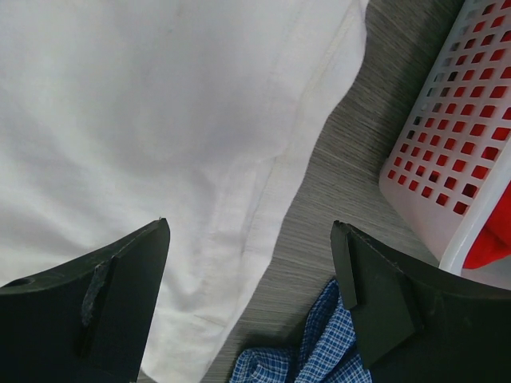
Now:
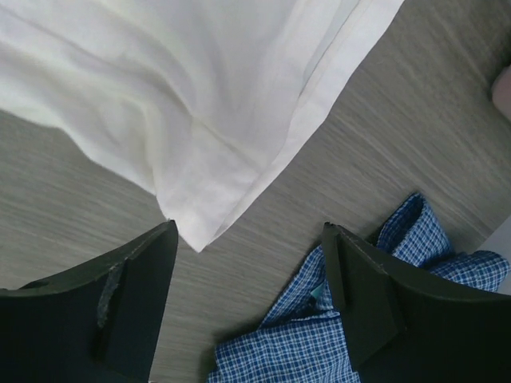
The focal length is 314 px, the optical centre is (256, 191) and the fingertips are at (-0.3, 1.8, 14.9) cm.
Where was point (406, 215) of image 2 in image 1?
[329, 299]
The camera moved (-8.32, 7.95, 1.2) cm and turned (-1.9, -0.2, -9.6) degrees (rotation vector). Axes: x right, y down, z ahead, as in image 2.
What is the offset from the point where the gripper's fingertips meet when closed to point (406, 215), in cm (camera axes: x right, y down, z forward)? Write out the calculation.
Match in image 1: (329, 299)
Lens distortion: small
Without the rotation = (329, 299) rotated by (1.9, 0.2, 9.6) degrees = (311, 298)
Disparity in x = 311 - 406 = -95 px
Pixels from centre = 311 - 256 = 55 px
Depth = (focal length * move right - pixels from centre * move ahead) / disparity = (314 * (-8.32) - 55 * 1.2) / (-95) = (-2612.48 - 66) / (-95) = -2678.48 / (-95) = 28.2 cm
Right of the camera = (x - centre x) * depth / focal length = (406 - 256) * 28.2 / 314 = 13.5 cm
Down from the camera = (y - centre y) * depth / focal length = (215 - 191) * 28.2 / 314 = 2.2 cm
Offset = (right, down, depth) - fingertips = (13.5, 2.2, 28.2) - (-0.3, 1.8, 14.9) = (13.8, 0.4, 13.3) cm
Between the fingers? no
